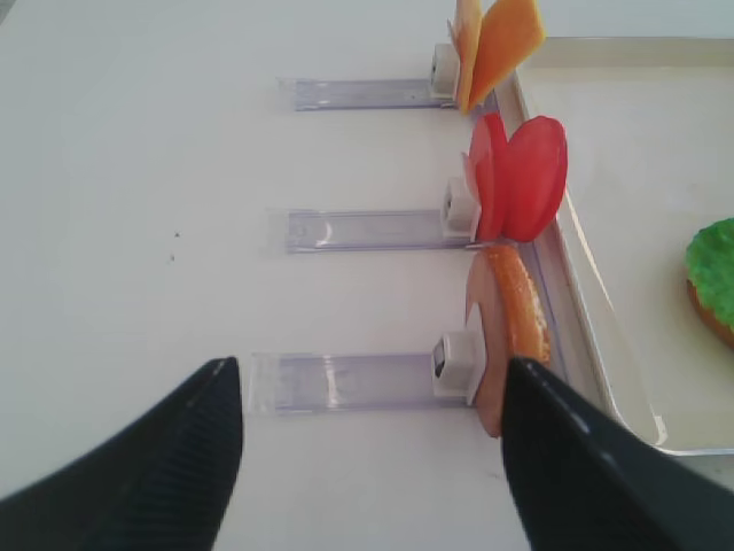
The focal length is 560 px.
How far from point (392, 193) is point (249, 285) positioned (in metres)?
0.126

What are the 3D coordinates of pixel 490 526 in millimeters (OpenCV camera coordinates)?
(61, 139, 286)

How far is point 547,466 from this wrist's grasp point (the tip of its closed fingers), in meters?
0.040

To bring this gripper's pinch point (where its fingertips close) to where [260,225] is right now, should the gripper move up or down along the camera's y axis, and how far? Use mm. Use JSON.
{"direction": "up", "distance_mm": 46}

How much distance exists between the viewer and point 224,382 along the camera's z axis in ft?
0.343

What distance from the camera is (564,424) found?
0.291ft

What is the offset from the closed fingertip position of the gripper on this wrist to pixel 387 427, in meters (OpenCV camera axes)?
(0.009, 0.070, 0.193)

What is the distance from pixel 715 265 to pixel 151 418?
36.8cm

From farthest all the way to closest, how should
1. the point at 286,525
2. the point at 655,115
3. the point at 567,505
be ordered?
1. the point at 655,115
2. the point at 286,525
3. the point at 567,505

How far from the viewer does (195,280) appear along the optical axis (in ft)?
1.215

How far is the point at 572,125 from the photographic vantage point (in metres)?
0.463

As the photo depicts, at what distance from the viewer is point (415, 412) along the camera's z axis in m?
0.319

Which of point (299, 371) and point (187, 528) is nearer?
point (187, 528)

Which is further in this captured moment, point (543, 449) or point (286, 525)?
point (286, 525)

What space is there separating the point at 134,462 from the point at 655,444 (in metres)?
0.312

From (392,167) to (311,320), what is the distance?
0.478 ft

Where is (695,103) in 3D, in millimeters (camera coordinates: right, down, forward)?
(275, -124, 477)

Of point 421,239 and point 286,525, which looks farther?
point 421,239

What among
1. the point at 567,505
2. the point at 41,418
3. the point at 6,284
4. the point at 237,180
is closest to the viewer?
the point at 567,505

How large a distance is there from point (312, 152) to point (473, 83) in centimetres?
13.9

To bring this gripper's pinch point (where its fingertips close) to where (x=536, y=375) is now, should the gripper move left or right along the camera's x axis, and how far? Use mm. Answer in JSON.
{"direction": "right", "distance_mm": 30}

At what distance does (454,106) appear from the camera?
474mm

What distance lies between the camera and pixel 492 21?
0.443 metres

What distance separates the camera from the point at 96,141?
44.5 centimetres

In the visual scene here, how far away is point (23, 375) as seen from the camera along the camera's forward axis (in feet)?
1.087

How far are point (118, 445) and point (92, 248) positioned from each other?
1.117 ft

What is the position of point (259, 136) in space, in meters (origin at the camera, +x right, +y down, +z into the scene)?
(-0.088, -0.093, 0.453)
